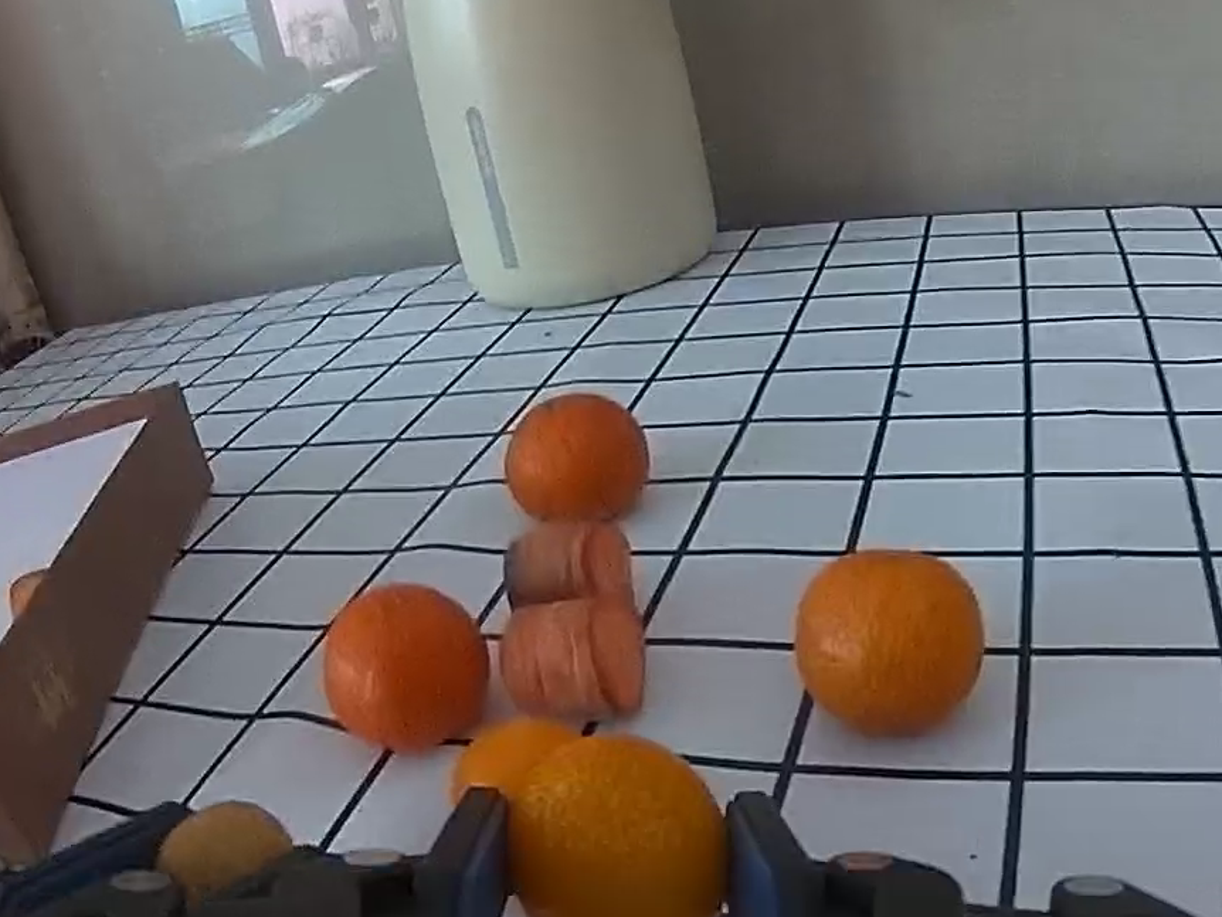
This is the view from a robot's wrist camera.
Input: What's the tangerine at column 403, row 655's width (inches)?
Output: 1.5 in
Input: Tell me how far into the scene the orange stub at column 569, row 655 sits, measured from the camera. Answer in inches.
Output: 8.9 in
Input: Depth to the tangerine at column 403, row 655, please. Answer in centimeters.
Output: 23.0 cm
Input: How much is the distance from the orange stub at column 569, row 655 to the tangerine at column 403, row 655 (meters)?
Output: 0.037 m
